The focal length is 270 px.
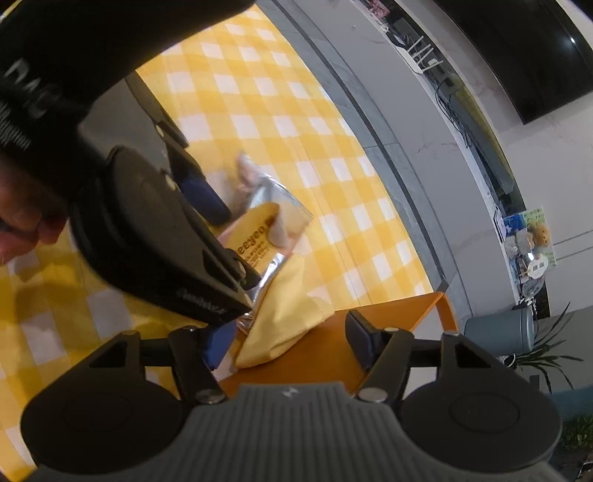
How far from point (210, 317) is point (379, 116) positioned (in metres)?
1.471

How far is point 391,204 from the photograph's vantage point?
35.4cm

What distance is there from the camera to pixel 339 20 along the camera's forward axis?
1.170 meters

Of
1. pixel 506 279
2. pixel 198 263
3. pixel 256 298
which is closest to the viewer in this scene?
pixel 198 263

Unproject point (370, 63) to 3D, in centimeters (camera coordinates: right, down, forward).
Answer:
(41.2, -99.5, 119.9)

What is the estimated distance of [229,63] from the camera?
260 mm

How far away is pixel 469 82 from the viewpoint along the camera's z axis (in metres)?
1.052

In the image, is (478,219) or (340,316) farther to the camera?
(478,219)

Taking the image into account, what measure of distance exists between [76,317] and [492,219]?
148.1 cm

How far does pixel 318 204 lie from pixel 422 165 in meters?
1.232

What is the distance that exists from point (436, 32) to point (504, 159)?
2.627ft

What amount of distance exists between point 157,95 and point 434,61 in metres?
1.525

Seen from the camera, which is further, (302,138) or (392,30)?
(392,30)

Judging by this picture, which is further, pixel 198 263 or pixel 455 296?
pixel 455 296

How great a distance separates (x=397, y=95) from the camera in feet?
3.907

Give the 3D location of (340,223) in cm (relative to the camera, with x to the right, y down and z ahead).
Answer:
(4.9, -2.8, 28.6)

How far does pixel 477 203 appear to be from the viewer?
3.671ft

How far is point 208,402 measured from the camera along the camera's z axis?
0.051 metres

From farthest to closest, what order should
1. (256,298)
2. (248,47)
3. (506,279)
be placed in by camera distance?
(506,279)
(248,47)
(256,298)

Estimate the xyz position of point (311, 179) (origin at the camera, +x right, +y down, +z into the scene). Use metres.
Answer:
(0.018, -0.072, 0.278)

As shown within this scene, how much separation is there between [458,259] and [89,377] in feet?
5.095

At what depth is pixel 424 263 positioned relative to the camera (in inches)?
44.18

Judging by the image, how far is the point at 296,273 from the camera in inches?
9.12
